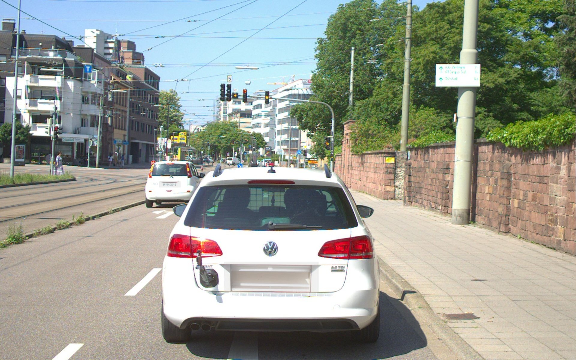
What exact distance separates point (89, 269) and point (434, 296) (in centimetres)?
506

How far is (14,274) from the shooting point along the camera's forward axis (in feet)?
42.5

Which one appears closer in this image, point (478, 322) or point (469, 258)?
point (478, 322)

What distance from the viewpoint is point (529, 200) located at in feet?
63.6

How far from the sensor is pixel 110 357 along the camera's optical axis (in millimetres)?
7780

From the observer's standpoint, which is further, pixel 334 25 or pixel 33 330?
pixel 334 25

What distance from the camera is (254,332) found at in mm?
6965

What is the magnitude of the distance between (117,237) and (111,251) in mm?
2148

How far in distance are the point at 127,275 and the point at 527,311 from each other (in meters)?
5.56

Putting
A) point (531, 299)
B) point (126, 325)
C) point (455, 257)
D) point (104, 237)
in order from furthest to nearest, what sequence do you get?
point (104, 237), point (455, 257), point (531, 299), point (126, 325)

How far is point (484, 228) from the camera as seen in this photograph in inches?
850

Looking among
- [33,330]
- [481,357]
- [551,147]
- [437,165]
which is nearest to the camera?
[481,357]

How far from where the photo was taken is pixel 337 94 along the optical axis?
75.3 m

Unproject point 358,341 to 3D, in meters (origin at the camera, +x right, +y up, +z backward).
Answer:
(0.52, -1.17, -7.31)

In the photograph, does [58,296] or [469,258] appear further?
[469,258]

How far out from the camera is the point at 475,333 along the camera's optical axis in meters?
8.80

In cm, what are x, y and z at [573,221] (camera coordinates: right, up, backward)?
(458, -71, -1640)

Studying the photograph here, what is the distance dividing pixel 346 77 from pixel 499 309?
64704 mm

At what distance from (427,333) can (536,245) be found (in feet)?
30.0

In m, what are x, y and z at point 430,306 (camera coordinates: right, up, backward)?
(1.46, -1.31, -10.39)

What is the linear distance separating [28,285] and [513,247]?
8.26 m

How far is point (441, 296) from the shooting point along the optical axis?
10.9 m

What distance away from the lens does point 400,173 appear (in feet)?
135
